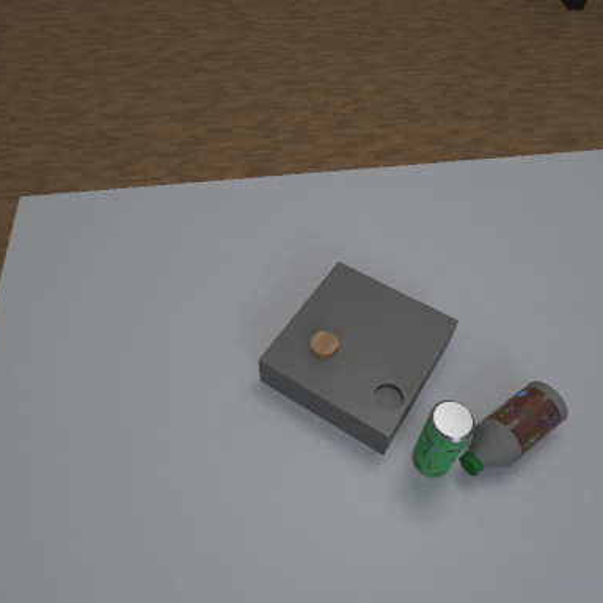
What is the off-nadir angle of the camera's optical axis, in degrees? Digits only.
36
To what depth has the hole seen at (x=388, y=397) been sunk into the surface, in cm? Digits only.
1
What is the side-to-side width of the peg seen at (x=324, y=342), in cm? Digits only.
4
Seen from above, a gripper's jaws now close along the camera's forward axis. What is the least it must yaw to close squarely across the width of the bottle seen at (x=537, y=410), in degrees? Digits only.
36
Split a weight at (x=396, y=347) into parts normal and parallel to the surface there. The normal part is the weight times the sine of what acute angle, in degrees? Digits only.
90
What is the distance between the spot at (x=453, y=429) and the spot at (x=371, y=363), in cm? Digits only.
17
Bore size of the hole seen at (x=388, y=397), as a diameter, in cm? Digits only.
4
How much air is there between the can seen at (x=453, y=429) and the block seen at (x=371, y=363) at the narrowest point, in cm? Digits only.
3
